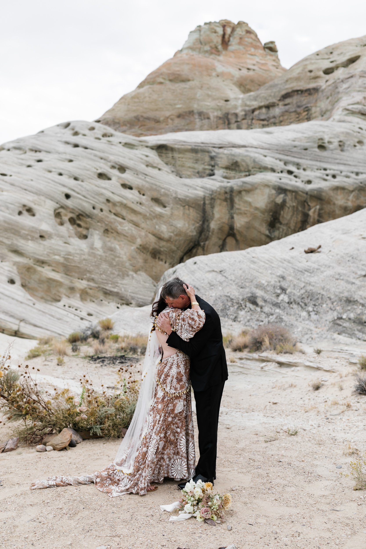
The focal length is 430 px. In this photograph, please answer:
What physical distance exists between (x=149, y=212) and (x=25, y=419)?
1203cm

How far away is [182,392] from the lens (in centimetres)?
371

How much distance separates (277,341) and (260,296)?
1.81m

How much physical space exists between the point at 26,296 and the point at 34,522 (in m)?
10.0

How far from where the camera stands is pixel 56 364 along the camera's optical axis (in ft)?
28.5

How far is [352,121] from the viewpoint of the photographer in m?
19.5

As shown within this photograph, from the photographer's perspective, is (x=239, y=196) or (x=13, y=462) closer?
(x=13, y=462)

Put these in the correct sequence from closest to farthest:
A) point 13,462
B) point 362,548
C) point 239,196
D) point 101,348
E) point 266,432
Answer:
point 362,548
point 13,462
point 266,432
point 101,348
point 239,196

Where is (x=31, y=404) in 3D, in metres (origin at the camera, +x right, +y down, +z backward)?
(-1.79, 1.54, -5.12)

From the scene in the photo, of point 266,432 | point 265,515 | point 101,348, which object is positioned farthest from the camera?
point 101,348

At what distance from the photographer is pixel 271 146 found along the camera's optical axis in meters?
18.5

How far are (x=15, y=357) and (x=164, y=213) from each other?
8965 mm

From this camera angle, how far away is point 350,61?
77.0 ft

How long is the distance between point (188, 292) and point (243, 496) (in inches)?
69.3

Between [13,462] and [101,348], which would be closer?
[13,462]

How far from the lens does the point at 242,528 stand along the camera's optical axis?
3053 mm

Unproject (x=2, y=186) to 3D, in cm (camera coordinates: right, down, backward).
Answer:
(-592, -288, -1424)

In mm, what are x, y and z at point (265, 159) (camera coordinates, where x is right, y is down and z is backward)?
(3464, -4798, -18078)

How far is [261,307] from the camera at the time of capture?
33.3 feet

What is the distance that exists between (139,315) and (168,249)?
5.47m

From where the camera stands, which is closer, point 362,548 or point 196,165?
point 362,548

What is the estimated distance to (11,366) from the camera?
26.6 ft

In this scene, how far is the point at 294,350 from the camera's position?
326 inches
